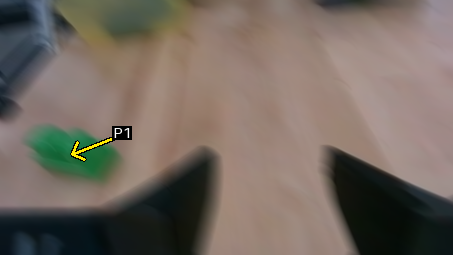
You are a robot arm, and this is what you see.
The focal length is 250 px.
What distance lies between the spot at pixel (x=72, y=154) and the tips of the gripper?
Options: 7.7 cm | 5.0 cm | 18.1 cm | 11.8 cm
18.1 cm
